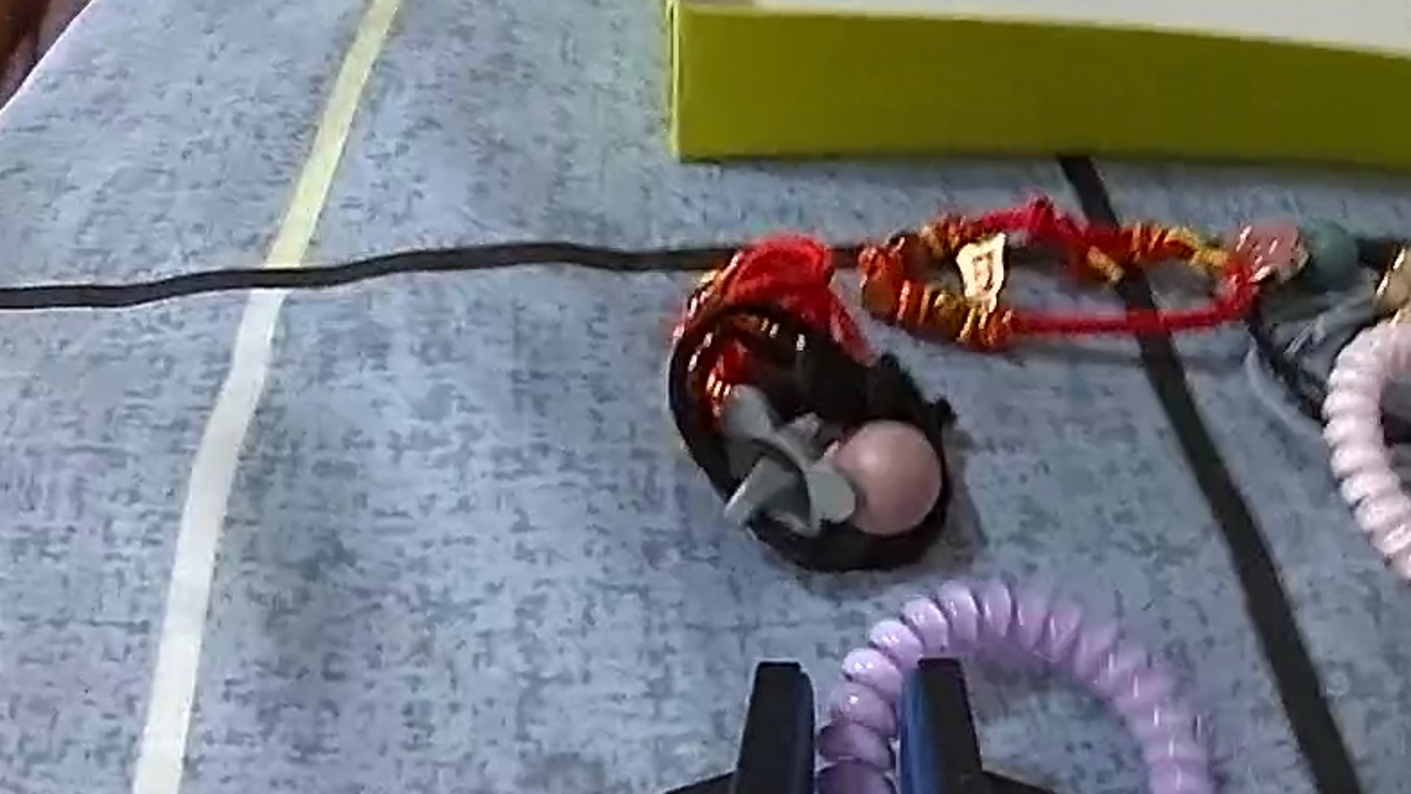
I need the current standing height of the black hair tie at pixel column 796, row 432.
It stands 2.0 cm high.
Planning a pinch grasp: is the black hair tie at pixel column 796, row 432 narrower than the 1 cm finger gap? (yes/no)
No
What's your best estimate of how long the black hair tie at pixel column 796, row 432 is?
Looks like 4.2 cm.
